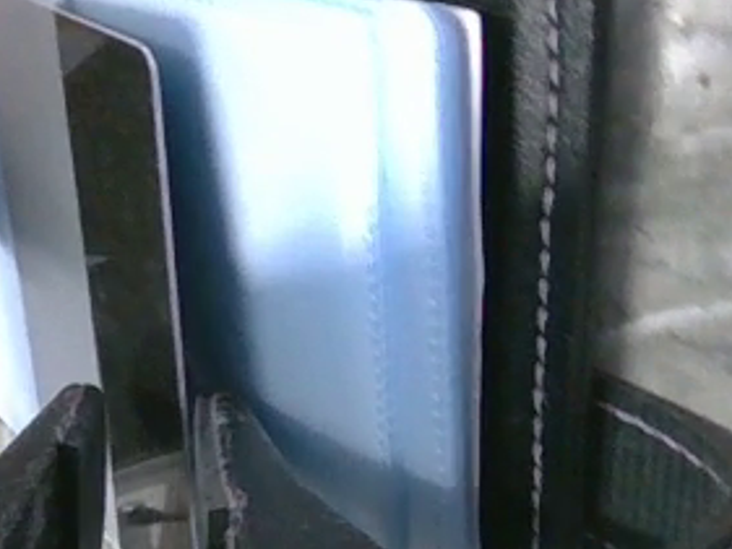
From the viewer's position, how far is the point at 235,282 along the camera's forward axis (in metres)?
0.134

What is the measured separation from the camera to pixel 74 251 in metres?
0.158

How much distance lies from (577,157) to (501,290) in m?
0.015

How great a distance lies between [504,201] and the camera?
0.104 m

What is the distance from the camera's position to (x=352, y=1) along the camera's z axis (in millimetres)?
104

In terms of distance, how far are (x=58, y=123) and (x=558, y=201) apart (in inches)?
3.00

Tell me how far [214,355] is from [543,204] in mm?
56

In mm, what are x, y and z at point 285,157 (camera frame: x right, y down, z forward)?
(-9, -12, 119)

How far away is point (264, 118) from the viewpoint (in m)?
0.119

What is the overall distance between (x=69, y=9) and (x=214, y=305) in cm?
4.2

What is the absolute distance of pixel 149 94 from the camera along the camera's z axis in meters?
0.128

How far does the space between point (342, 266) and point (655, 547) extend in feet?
0.133

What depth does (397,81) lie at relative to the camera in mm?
103

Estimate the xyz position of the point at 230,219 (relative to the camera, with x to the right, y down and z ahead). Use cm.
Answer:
(-1.6, -0.6, 13.0)

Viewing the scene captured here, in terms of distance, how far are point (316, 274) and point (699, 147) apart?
0.138 feet

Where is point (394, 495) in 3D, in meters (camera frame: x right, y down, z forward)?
(0.003, 0.024, 0.125)

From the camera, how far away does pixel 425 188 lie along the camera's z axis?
0.345ft

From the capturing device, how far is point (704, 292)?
0.333 feet
